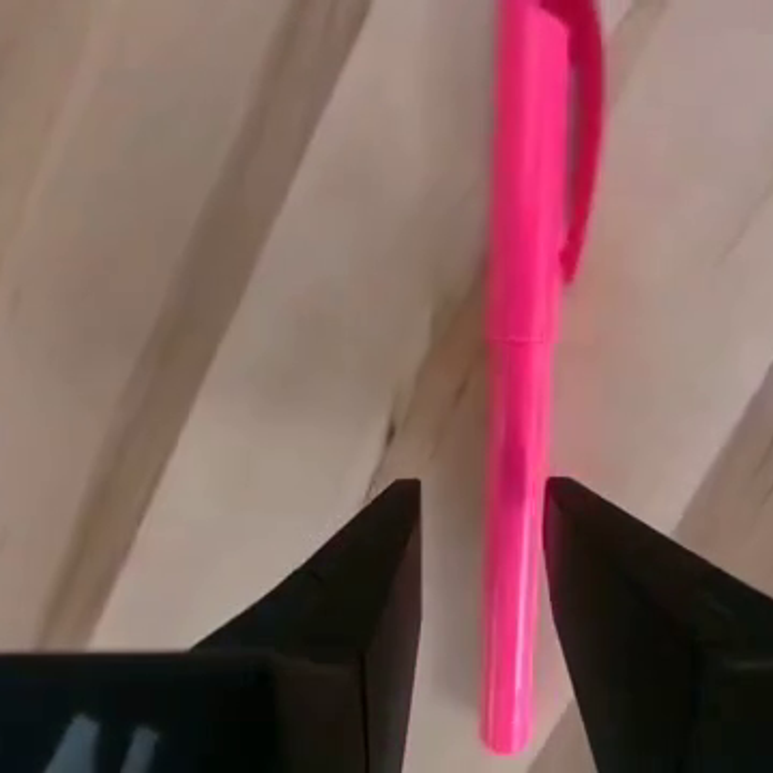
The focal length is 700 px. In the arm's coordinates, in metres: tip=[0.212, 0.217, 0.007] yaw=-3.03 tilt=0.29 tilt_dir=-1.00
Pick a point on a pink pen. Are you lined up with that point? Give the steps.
Pink pen: at (520, 342)
Where the gripper would land: (494, 488)
Gap right in the image ≈ 0.004 m
Gap up in the image ≈ 0.026 m
Image right, in the arm's axes = (cos(yaw), sin(yaw)) = (cos(-3.03), sin(-3.03)) = (-0.994, -0.111)
Image up, in the arm's axes = (-sin(yaw), cos(yaw)) = (0.111, -0.994)
Move = gap right · image right + gap up · image up = 0.004 · (-0.994, -0.111) + 0.026 · (0.111, -0.994) = (-0.001, -0.026) m
Goal = tip + move = (0.212, 0.217) + (-0.001, -0.026) = (0.211, 0.191) m
Length of the move = √((-0.001)² + (-0.026)²) = 0.026 m
Lined up (within 0.02 m)? 0.026 ≥ 0.02, so no
